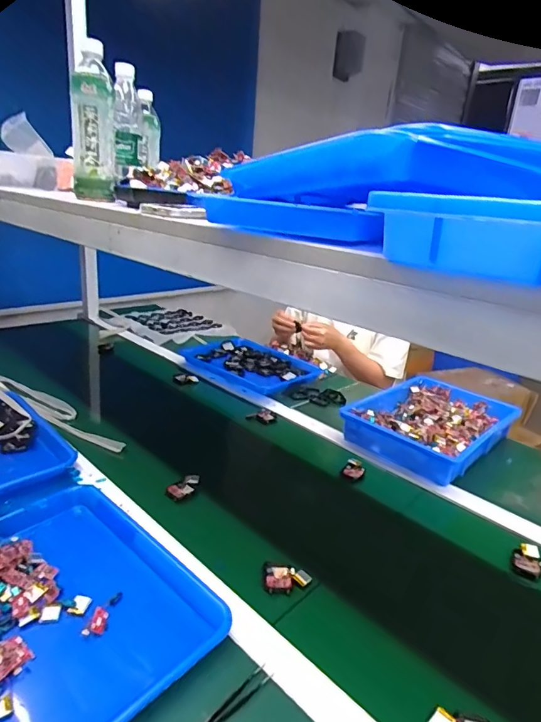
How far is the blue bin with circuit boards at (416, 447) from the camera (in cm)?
98.8
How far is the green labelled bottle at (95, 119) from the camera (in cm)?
70.7
